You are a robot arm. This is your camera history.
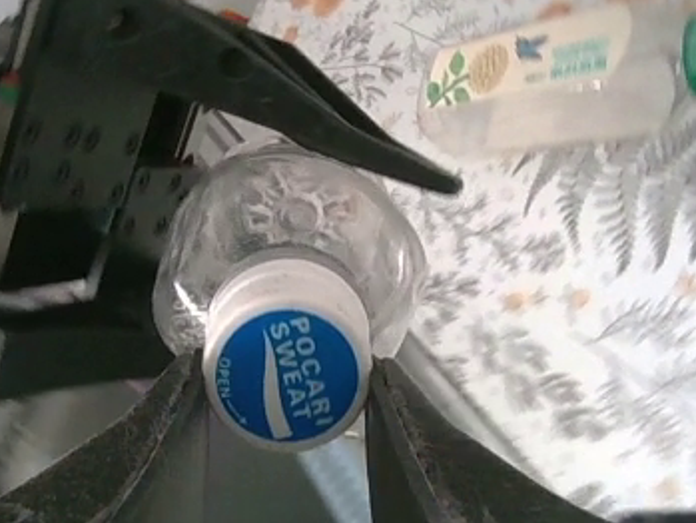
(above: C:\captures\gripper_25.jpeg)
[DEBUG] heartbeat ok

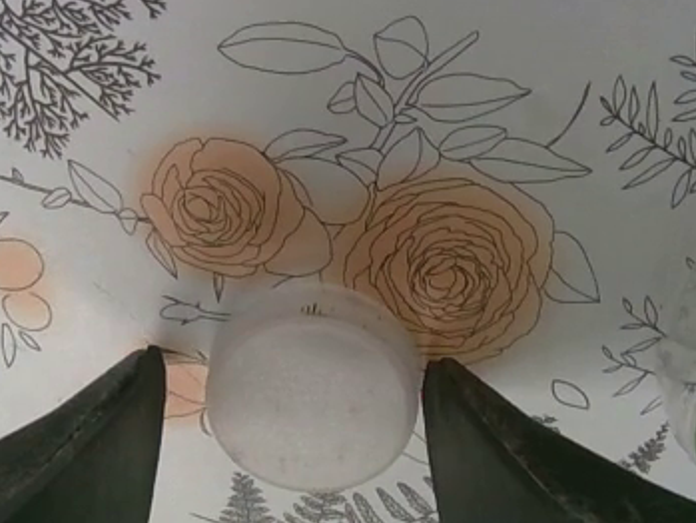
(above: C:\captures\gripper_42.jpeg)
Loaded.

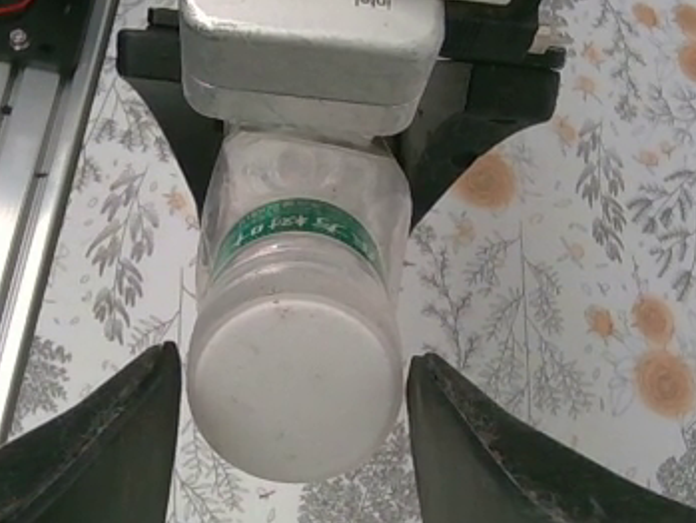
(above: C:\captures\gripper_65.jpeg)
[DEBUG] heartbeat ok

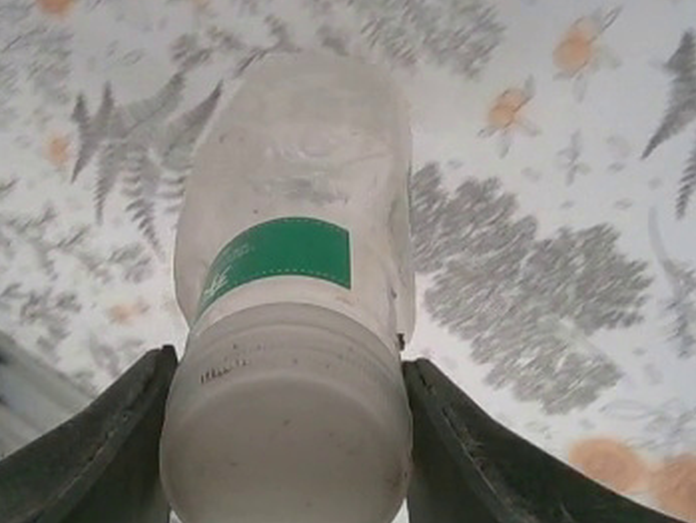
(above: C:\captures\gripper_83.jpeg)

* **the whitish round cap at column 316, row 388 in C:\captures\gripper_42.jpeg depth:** 139 millimeters
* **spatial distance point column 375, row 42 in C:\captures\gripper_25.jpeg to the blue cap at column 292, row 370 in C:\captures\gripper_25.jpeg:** 505 millimeters
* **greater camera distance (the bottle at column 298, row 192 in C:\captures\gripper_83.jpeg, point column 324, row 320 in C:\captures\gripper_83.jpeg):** the bottle at column 298, row 192 in C:\captures\gripper_83.jpeg
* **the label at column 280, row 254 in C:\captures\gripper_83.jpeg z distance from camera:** 142 millimeters
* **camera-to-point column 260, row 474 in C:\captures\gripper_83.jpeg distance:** 118 millimeters
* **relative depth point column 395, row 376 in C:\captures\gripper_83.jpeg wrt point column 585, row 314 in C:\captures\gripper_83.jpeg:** -216 millimeters
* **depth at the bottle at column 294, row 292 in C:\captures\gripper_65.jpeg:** 137 millimeters
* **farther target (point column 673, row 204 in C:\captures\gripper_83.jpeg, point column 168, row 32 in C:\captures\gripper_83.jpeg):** point column 168, row 32 in C:\captures\gripper_83.jpeg
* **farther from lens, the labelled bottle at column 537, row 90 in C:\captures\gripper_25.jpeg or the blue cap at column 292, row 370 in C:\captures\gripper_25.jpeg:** the labelled bottle
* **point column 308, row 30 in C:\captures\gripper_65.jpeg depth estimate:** 121 millimeters
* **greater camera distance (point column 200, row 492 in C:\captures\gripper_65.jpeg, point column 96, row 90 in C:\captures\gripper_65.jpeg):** point column 96, row 90 in C:\captures\gripper_65.jpeg
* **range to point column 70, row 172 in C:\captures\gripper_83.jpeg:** 423 millimeters
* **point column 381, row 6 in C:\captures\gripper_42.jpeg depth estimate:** 123 millimeters
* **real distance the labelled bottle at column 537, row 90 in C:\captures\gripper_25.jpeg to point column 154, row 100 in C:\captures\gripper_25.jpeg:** 241 millimeters
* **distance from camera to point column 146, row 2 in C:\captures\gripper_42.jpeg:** 124 millimeters
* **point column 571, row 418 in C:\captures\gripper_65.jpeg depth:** 476 millimeters
